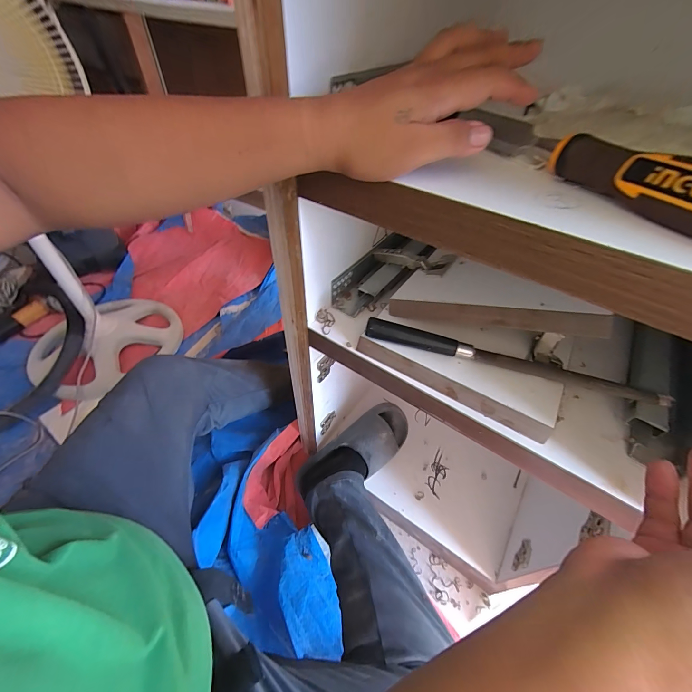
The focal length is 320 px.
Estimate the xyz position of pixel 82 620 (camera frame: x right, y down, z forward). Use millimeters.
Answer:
(-162, 169, 197)

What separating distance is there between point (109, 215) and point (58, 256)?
2.714ft

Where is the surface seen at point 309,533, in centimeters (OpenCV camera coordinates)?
(-7.5, 38.7, 65.8)

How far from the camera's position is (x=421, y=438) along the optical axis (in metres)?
0.782

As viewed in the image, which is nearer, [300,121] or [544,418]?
[300,121]

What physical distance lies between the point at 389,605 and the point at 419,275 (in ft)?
1.419

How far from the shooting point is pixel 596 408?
0.363 metres

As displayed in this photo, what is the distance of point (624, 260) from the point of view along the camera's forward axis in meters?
0.189

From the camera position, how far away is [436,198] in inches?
9.08

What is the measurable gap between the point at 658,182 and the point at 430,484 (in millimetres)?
658

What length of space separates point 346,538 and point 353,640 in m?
0.131

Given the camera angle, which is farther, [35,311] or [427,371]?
[35,311]

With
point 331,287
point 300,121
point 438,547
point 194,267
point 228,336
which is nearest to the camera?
point 300,121

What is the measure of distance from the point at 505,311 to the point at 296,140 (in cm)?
25.4

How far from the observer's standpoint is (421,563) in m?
0.684

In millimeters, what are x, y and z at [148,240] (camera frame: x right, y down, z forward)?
(-889, -474, 1439)

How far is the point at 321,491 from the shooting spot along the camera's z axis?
1.962 feet

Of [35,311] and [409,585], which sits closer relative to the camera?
[409,585]

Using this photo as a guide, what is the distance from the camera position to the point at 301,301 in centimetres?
41.7

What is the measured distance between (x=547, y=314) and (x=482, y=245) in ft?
0.445

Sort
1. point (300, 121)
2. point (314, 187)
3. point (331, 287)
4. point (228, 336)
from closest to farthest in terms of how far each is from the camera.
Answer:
point (300, 121) < point (314, 187) < point (331, 287) < point (228, 336)

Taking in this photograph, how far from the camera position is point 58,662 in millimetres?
174

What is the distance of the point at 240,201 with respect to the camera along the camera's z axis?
5.575 ft
